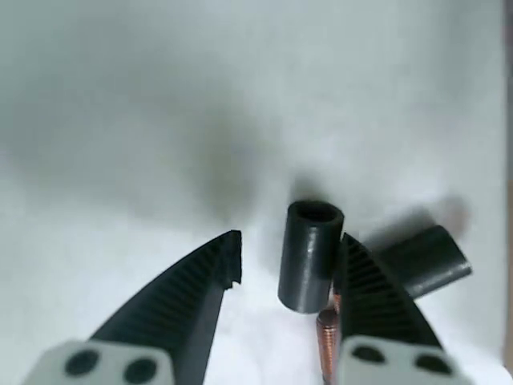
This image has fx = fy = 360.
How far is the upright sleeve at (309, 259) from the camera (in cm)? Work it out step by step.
True span ≈ 3.8 cm
Edge pixels: (302, 313), (317, 200)
Apparent span = √((317 - 302)² + (313 - 200)²) = 114 px
Distance = focal length · true span / apparent span = 360 · 3.8 / 114 = 12.0 cm
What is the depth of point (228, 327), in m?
0.144
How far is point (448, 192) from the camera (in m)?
0.121
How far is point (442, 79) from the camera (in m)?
0.106
